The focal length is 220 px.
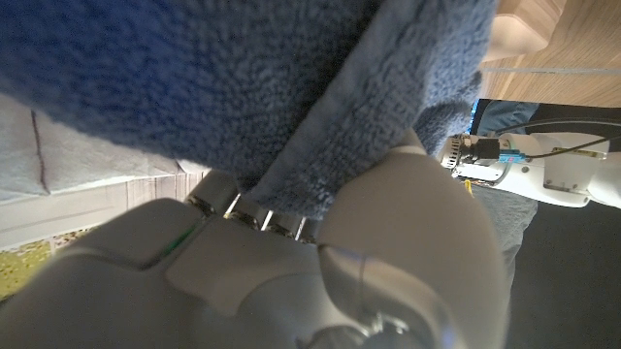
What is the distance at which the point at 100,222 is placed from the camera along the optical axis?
1.261 ft

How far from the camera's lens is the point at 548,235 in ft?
4.033

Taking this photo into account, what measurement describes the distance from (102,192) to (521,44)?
652 millimetres

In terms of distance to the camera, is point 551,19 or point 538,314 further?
point 538,314

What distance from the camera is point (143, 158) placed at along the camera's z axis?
423 millimetres

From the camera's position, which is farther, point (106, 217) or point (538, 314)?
point (538, 314)

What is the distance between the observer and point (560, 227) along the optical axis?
1220 millimetres

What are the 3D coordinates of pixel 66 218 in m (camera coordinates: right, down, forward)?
(-0.394, 0.054, 0.345)

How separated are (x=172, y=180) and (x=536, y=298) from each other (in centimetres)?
189.1

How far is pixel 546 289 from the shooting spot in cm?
124.1

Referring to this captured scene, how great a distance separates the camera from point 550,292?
1.237m

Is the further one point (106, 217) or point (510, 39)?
point (106, 217)

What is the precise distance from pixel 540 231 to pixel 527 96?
1.123 meters

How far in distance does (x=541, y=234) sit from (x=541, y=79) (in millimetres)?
1235

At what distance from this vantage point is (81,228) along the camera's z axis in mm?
363

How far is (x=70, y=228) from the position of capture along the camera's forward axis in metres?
0.351

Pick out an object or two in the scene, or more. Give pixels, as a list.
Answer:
- towel (194, 79)

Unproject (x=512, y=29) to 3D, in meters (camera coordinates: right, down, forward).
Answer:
(0.223, -0.157, 0.240)
